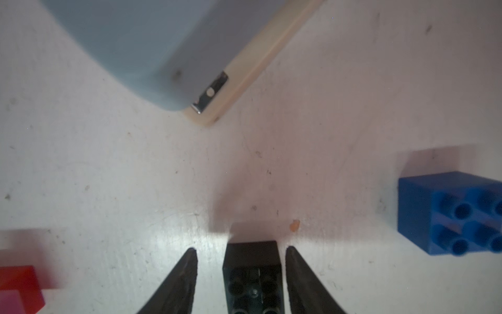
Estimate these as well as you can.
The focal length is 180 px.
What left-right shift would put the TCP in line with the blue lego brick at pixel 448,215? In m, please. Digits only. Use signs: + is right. 0.099
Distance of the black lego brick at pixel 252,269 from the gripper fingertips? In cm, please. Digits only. 0.8
